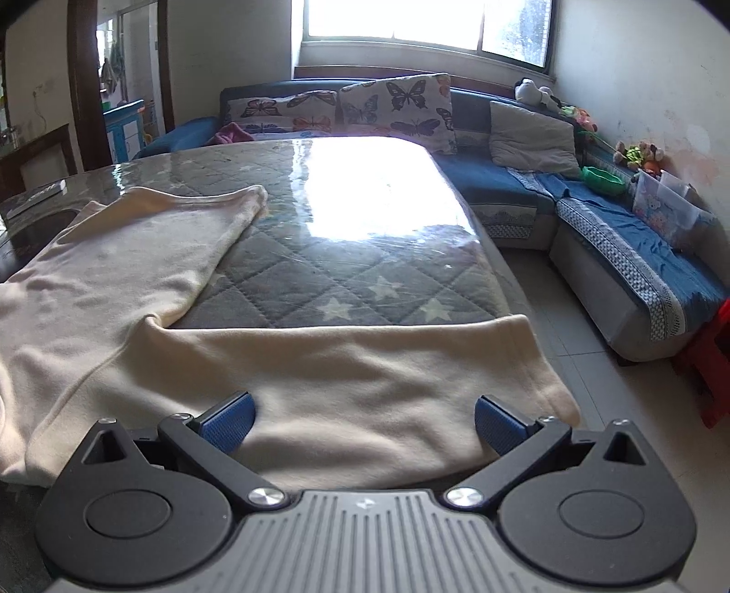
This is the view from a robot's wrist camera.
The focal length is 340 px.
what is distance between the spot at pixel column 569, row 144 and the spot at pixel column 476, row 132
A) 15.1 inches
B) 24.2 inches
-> B
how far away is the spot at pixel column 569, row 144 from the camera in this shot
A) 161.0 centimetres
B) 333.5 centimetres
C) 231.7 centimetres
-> A
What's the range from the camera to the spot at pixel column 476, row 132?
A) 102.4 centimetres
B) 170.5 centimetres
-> B
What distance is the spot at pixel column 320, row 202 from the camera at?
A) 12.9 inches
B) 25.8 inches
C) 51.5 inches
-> A
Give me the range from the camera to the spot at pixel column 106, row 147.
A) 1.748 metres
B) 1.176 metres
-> A
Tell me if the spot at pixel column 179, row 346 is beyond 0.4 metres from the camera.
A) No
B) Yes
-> A
